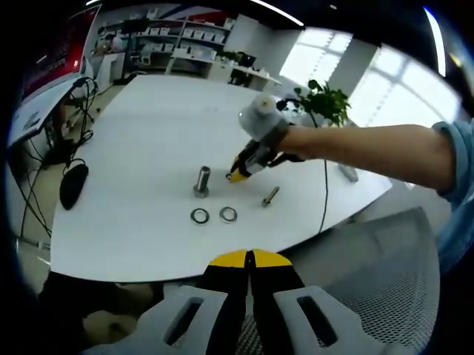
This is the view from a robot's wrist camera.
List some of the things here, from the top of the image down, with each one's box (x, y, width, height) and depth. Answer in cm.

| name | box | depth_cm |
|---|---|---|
| green potted plant | [217, 50, 21, 11] | 258.8 |
| white shelf | [134, 63, 33, 7] | 254.4 |
| green potted plant | [277, 80, 73, 46] | 80.8 |
| small metal bolt | [193, 166, 17, 32] | 30.3 |

